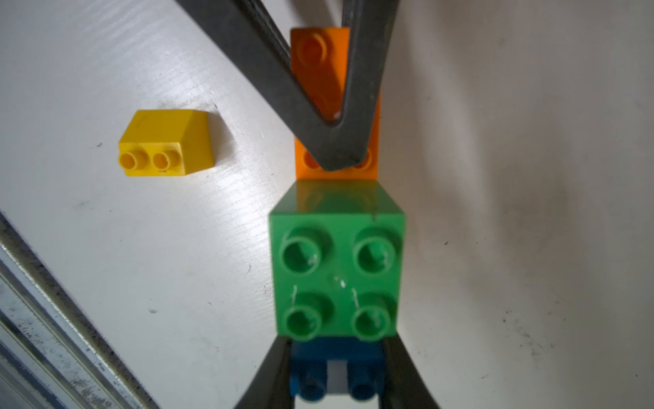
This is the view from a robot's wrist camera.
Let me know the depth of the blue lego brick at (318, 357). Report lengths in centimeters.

7.2 centimeters

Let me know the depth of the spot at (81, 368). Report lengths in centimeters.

17.9 centimeters

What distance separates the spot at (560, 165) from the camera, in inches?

5.9 inches

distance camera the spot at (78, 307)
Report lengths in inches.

6.6 inches

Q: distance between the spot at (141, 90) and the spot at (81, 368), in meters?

0.205 meters

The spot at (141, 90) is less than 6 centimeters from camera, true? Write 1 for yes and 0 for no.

0

